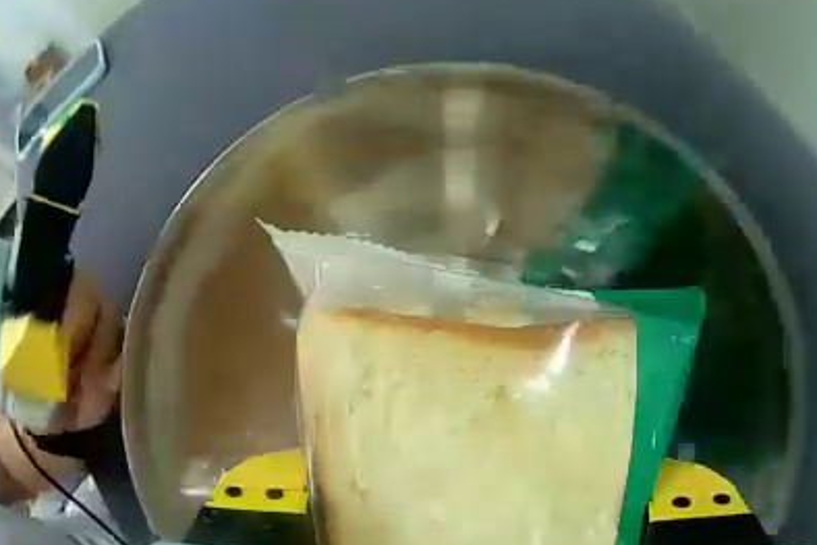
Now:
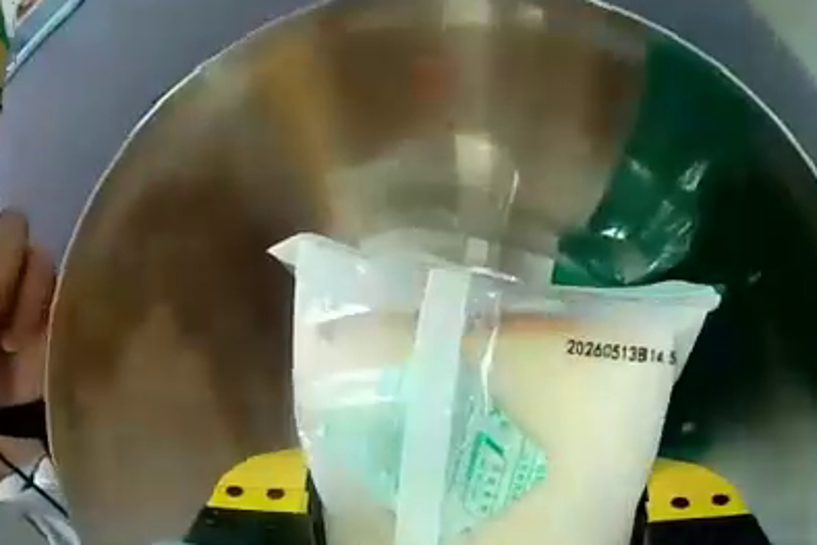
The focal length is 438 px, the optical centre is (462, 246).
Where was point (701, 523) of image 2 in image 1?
on the gripper
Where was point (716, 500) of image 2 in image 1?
on the gripper
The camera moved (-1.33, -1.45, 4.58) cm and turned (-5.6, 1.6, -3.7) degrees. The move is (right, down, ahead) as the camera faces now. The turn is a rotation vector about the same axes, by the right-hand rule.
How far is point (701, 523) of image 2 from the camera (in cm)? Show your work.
In image 1: it moves with the camera, so can't triangulate
Depth ≈ 6.4 cm
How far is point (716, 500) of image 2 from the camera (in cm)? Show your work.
In image 1: it moves with the camera, so can't triangulate
Depth ≈ 7.2 cm
